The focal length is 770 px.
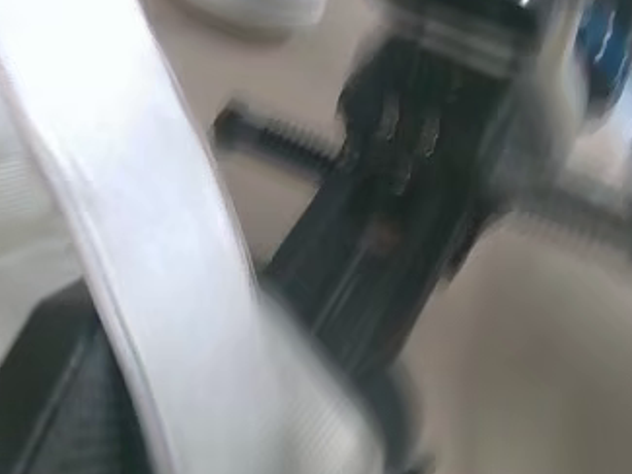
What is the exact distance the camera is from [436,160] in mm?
174

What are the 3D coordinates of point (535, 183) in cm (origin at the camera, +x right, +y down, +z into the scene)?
(5.5, -1.4, 18.8)

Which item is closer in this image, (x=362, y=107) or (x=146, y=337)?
(x=146, y=337)

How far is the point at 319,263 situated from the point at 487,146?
4.6 cm

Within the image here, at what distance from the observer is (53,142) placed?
0.068m

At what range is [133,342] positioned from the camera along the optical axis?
0.069 meters

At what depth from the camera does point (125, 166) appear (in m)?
0.073

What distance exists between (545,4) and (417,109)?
0.040 m

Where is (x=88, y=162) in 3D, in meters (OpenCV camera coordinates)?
(-0.020, -0.007, 0.070)

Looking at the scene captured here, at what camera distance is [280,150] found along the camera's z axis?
0.206 metres

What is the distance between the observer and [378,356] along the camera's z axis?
0.546 feet

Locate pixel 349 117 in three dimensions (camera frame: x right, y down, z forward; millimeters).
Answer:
(8, -29, 182)

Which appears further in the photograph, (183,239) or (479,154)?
(479,154)

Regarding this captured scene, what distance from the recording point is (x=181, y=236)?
0.252 feet

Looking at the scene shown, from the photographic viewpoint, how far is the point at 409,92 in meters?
0.176

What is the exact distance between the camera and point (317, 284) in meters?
0.166

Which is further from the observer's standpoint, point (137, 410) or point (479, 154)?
point (479, 154)

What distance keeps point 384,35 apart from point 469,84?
0.078ft

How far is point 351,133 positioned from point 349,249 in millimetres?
29
